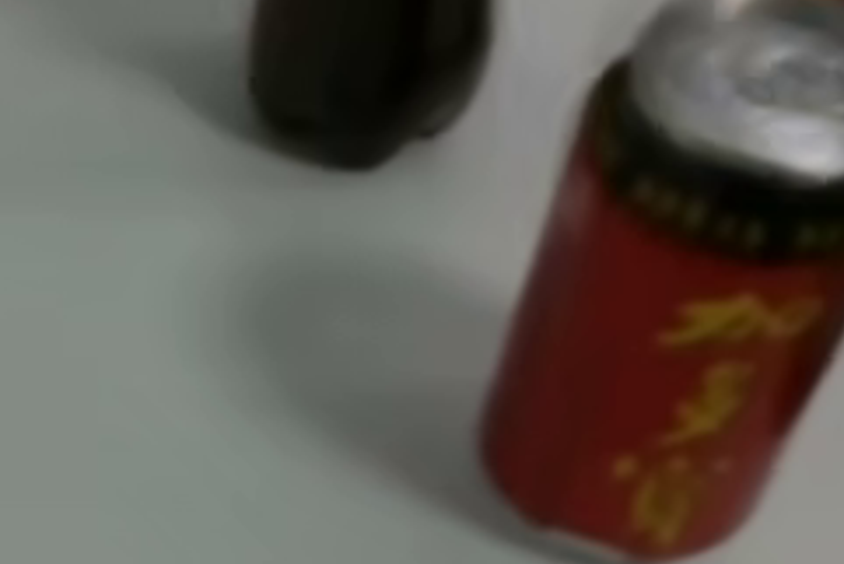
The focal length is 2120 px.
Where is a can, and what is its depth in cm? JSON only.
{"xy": [740, 173], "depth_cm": 38.4}
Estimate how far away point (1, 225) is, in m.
0.517
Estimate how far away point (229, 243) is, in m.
0.520
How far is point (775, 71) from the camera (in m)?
0.394
